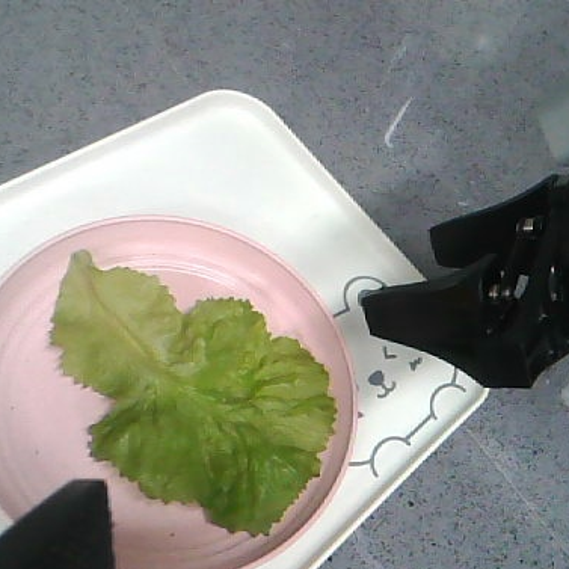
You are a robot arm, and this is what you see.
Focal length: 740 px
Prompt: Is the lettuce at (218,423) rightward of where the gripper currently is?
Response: no

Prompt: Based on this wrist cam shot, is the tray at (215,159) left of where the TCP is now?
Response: yes

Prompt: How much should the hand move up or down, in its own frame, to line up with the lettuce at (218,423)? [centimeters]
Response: down: 11.1 cm

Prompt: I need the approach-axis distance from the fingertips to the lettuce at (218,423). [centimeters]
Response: 23.4 cm

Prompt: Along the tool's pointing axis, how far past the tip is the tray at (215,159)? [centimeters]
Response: 37.0 cm

